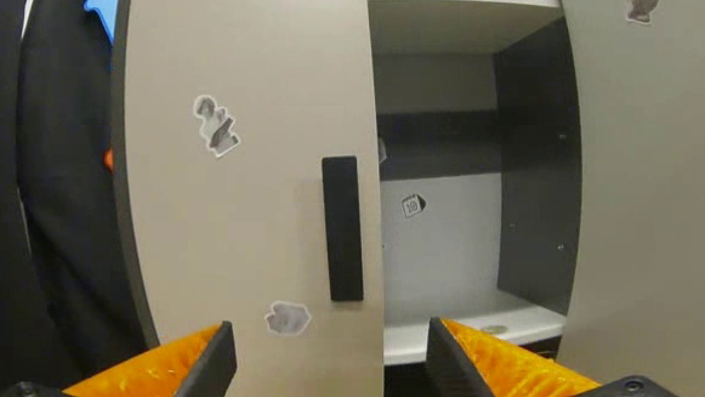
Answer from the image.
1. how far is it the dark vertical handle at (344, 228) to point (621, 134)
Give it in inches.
The distance is about 11.0 inches.
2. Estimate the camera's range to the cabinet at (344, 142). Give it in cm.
The cabinet at (344, 142) sits about 34.8 centimetres away.
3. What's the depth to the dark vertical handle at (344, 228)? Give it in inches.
It's 13.4 inches away.
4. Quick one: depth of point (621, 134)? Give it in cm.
Approximately 29.6 centimetres.
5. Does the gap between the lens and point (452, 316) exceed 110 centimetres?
no
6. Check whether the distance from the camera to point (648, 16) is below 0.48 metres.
yes
